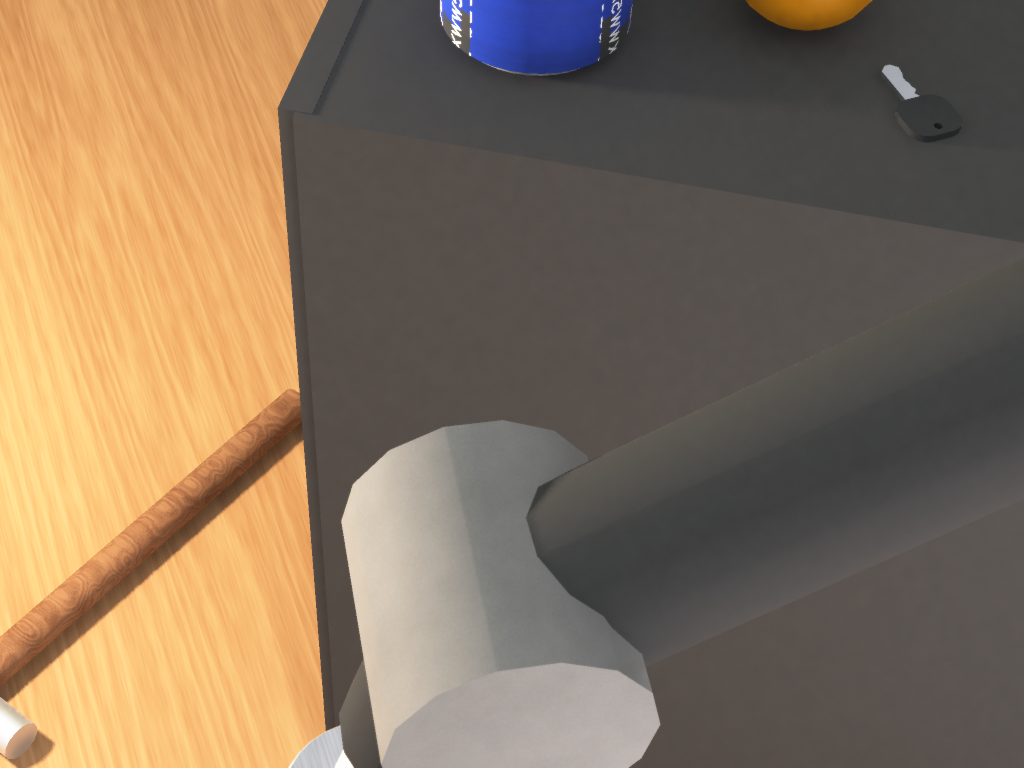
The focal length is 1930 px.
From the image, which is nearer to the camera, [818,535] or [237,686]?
[818,535]

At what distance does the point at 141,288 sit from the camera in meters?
1.508

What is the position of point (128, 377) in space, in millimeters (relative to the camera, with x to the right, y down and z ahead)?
(-287, -5, 1446)

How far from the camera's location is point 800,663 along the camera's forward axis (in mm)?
1047

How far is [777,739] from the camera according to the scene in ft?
3.630

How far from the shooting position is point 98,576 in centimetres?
129.5

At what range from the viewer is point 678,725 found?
3.670 ft

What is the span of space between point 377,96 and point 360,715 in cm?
31.9

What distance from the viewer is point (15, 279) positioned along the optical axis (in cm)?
151.0

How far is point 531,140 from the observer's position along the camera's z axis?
82.9 cm

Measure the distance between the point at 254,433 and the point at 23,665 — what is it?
0.765 feet

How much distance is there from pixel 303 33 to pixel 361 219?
894 millimetres

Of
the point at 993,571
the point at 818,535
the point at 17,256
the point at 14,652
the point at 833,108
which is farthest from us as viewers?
the point at 17,256

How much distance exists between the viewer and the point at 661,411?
3.024 ft

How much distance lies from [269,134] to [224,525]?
0.416 meters

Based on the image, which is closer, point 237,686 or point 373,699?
point 373,699

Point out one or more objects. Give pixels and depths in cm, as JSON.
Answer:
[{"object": "key", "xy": [921, 110], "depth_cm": 84.4}]

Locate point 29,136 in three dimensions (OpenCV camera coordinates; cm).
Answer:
(-40.6, -20.8, 162.1)
